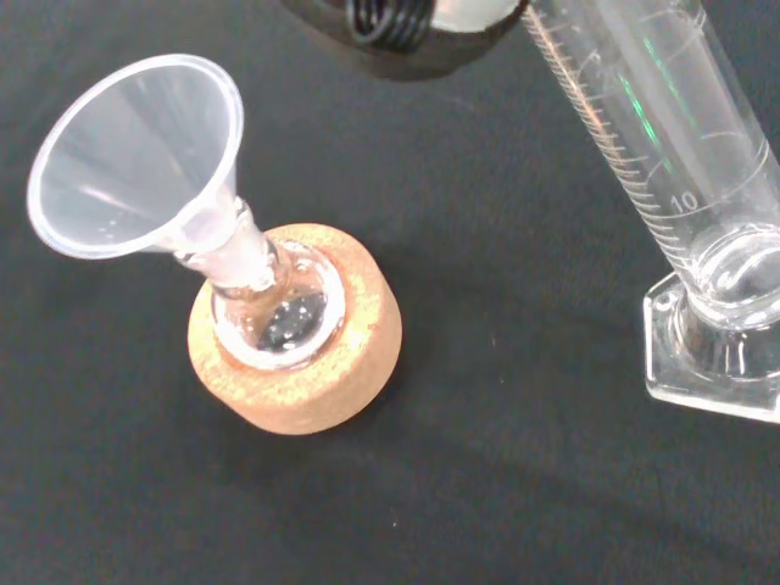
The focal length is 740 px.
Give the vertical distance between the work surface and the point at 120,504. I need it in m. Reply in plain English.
Its height is 0.00 metres.
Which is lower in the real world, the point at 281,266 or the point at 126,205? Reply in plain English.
It's the point at 281,266.
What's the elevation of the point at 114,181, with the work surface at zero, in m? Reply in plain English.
Its height is 0.11 metres.
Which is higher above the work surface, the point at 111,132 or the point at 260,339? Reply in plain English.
It's the point at 111,132.
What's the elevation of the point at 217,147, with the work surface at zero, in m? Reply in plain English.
It's 0.12 metres up.
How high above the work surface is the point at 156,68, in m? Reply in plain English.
It's 0.13 metres up.
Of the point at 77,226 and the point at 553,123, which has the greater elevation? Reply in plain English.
The point at 77,226 is higher.
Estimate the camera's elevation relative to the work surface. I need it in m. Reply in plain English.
The camera is at 0.26 metres.
